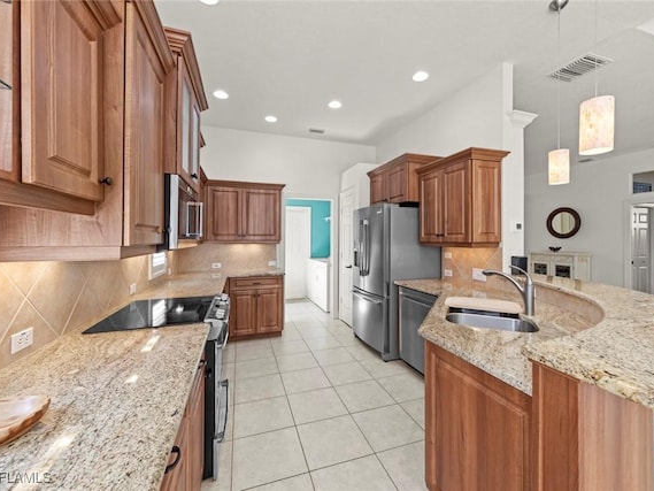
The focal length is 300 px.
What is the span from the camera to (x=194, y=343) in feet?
5.17

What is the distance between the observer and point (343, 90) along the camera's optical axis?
365cm

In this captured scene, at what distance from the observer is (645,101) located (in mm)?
3694

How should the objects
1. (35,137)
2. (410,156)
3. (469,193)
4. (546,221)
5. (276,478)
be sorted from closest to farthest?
(35,137), (276,478), (469,193), (410,156), (546,221)

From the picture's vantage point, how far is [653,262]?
563 cm

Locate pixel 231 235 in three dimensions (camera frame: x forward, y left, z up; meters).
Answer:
(4.57, 1.42, 0.15)

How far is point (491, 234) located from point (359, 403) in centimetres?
207

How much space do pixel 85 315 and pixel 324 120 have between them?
385 centimetres

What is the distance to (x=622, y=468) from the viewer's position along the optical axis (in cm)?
80

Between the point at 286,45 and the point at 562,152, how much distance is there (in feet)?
9.46

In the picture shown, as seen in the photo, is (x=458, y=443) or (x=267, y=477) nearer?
(x=458, y=443)

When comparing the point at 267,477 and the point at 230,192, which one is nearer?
the point at 267,477

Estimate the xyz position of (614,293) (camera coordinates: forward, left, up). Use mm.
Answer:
(1649, -1653, -278)

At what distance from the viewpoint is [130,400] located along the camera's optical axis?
100 cm

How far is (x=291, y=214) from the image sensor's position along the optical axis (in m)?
7.00

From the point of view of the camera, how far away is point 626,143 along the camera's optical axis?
16.6ft

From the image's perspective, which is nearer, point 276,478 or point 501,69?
point 276,478

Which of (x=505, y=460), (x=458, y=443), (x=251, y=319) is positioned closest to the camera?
(x=505, y=460)

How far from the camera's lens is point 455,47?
2.75 m

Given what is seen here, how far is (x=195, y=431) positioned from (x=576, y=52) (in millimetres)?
4262

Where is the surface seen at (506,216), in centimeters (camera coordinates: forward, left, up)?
(302, -186, 30)

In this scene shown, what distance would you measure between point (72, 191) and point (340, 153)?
503 centimetres

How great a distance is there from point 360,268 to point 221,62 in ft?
9.40
